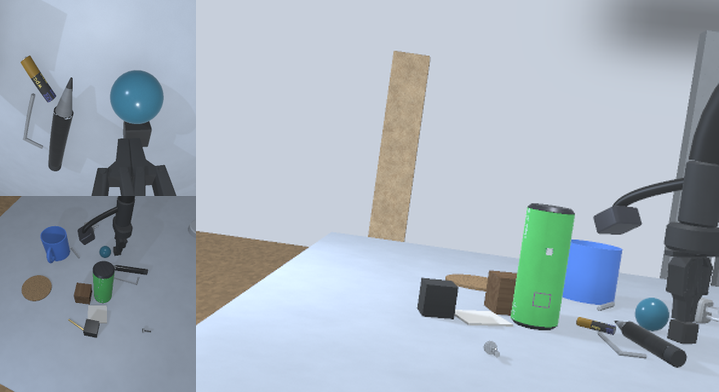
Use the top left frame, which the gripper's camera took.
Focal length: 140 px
Which is farther away in this picture, the ball at (136, 96) or the battery at (37, 79)? Answer: The battery
Distance of the spot at pixel (74, 43) relative to the block at (138, 131) (cm)? Answer: Approximately 9.0 cm
Which of the spot at pixel (85, 81) and the hex key at (27, 123) is at the front, depth-wise? Answer: The spot at pixel (85, 81)
Need depth of the spot at pixel (34, 79) from the camera. (Unit: cm) Answer: Approximately 11.3 cm
